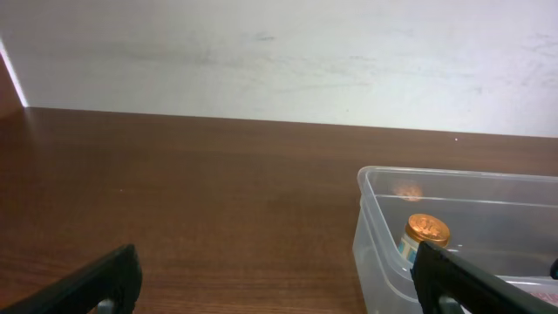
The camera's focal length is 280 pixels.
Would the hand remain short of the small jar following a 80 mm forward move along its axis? Yep.
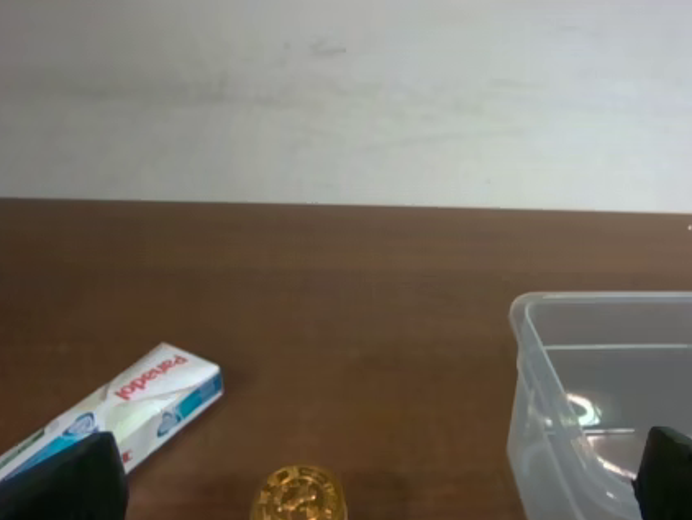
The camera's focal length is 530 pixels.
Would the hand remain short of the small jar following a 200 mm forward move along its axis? Nope.
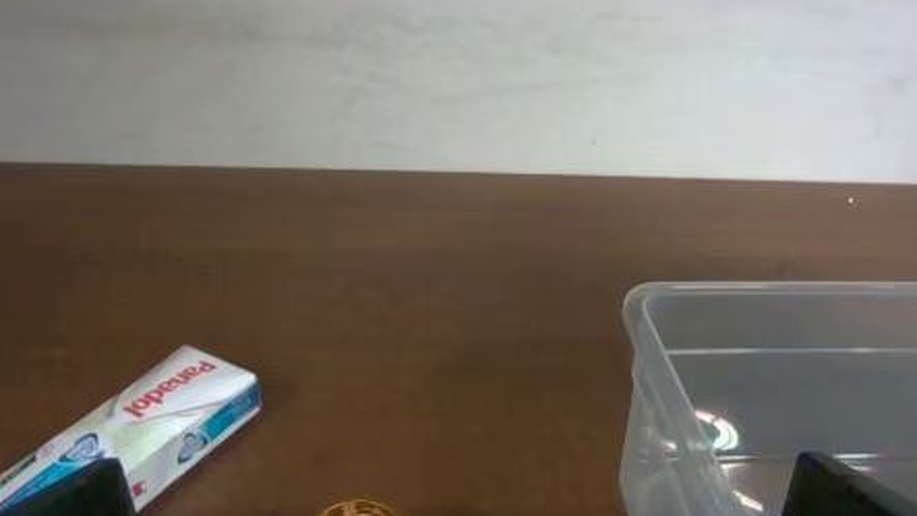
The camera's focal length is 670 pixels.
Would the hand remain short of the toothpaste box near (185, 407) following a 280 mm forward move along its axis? Nope.
